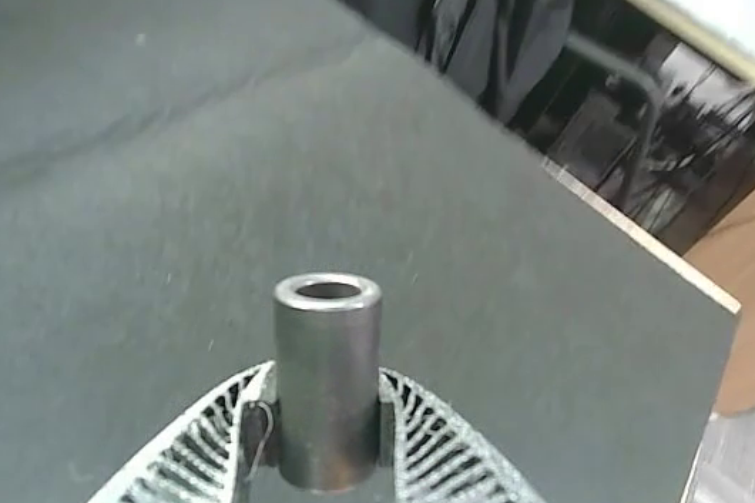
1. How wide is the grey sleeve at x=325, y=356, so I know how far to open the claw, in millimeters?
19 mm
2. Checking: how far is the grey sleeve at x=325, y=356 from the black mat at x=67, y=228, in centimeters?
19.5 cm
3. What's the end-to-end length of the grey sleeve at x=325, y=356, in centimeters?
4.2 cm
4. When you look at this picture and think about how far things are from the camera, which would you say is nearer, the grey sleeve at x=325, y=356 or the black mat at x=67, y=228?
the grey sleeve
